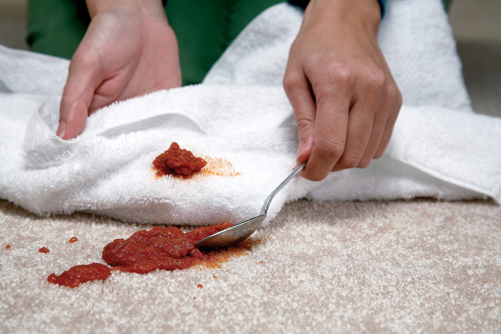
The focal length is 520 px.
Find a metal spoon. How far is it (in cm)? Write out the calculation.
Location: (245, 225)
Edge pixels: (199, 247), (305, 165)
Apparent size = √((305 − 199)² + (247 − 165)²) = 134 px
Actual size ≈ 10.5 cm
Depth = focal length × actual size ÷ apparent size = 520 × 10.5 ÷ 134 = 40.7 cm
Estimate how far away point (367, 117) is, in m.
0.458
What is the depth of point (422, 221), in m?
0.489
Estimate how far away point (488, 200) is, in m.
0.545
